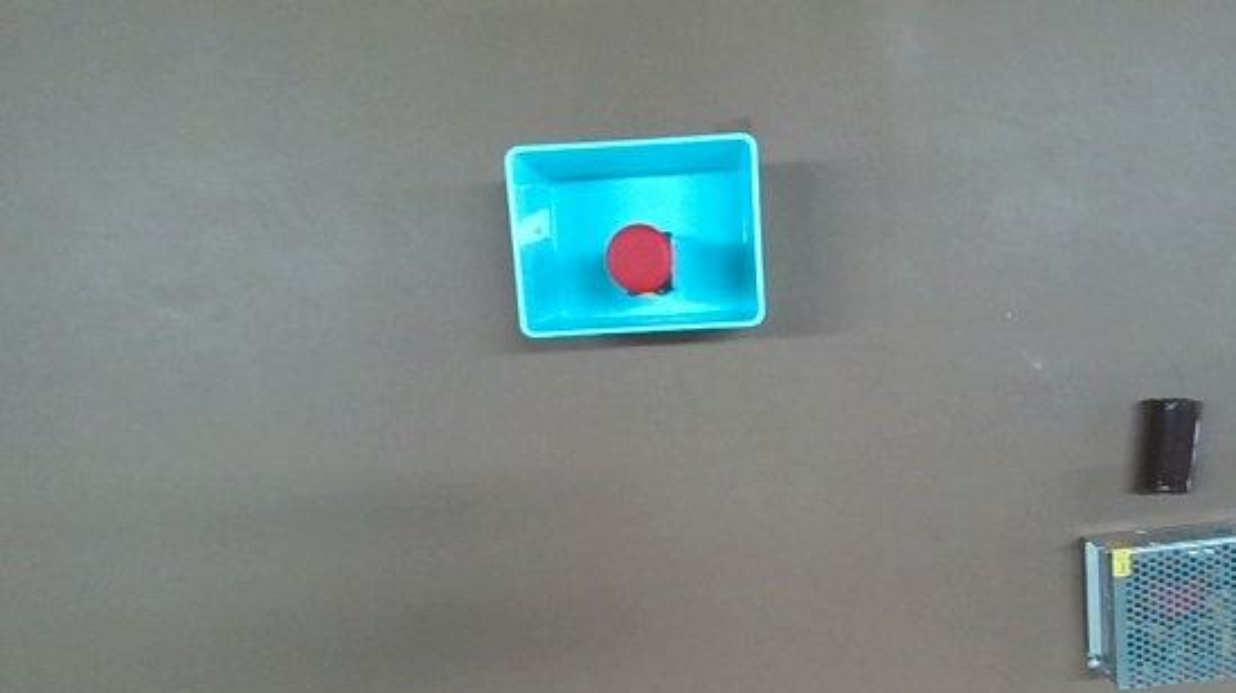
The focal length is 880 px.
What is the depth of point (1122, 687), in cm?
58.4
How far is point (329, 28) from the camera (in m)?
0.549
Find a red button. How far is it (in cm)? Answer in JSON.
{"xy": [638, 255], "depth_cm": 48.9}
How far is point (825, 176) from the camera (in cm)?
55.9
